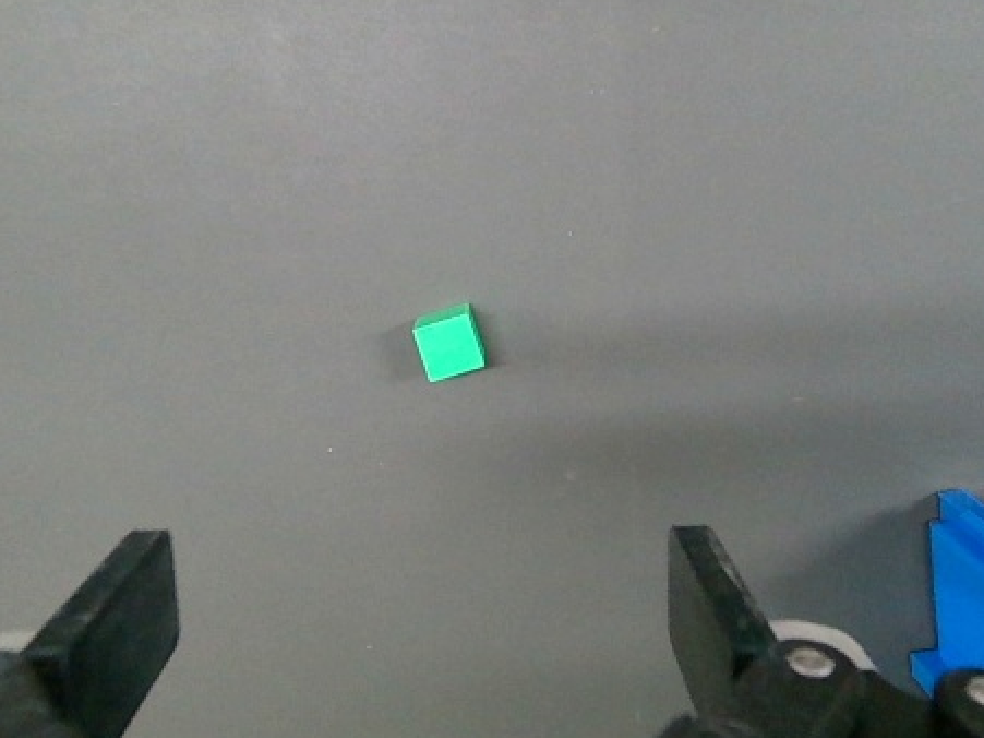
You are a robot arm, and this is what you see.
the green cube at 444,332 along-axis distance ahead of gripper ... 35.6 centimeters
